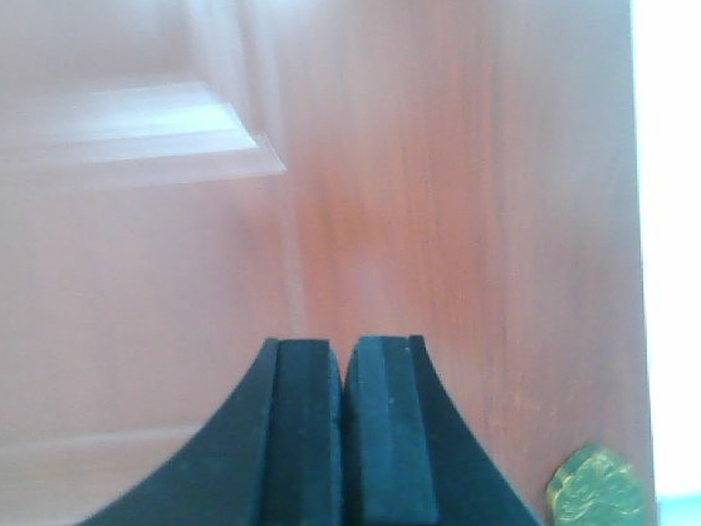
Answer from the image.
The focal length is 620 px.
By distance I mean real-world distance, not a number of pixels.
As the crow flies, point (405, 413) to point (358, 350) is 16 mm.
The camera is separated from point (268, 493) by 71 mm.
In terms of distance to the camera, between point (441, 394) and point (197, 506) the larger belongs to point (441, 394).
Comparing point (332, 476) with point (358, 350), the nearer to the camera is point (332, 476).
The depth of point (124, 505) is 67 mm.
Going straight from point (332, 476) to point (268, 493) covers 8 mm.
